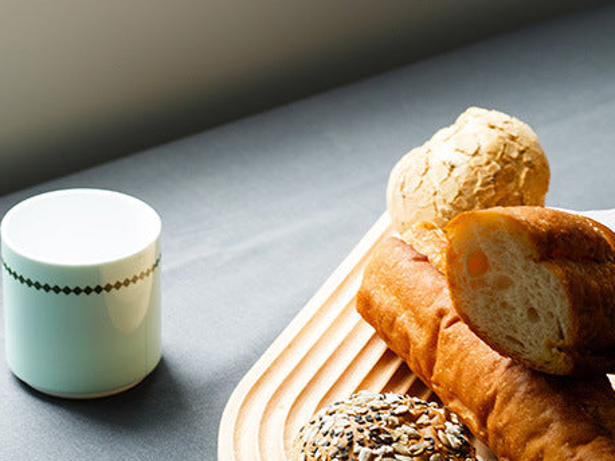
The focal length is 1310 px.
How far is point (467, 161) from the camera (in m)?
1.042
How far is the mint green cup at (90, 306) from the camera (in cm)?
95.1
